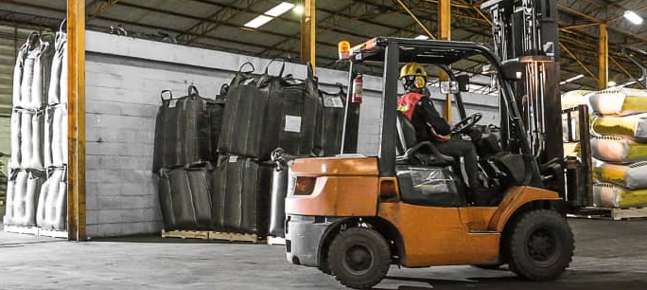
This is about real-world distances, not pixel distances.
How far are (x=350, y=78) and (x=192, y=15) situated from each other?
19013 millimetres

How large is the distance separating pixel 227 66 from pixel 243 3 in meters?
13.5

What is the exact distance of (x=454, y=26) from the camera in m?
27.5

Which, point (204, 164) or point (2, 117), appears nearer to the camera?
point (204, 164)

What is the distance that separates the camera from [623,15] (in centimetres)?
2289

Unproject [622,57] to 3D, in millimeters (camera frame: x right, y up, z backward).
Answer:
(13413, 3922, -31873)

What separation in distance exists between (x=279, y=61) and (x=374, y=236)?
628 cm

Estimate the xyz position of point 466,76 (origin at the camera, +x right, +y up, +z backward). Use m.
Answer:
(1.07, 0.51, -5.33)

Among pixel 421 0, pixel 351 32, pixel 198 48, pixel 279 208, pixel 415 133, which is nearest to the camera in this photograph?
pixel 415 133

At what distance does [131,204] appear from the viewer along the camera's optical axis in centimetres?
993

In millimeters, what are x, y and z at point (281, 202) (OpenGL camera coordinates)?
(-513, -697, -8709)

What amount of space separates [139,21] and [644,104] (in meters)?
16.8

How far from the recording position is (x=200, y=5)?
23523 millimetres

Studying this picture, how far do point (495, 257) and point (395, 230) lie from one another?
0.84 metres

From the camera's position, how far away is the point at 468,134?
5.84m

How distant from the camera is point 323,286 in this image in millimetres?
5547

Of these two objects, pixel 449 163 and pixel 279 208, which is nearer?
pixel 449 163

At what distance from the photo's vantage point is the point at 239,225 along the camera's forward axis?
30.2ft

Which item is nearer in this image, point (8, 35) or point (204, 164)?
point (204, 164)

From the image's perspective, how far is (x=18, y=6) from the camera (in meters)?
21.9

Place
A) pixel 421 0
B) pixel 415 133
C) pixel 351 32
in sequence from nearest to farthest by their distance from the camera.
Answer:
pixel 415 133 < pixel 421 0 < pixel 351 32

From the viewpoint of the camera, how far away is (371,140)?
12.3 metres

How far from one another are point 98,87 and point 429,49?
5.46m
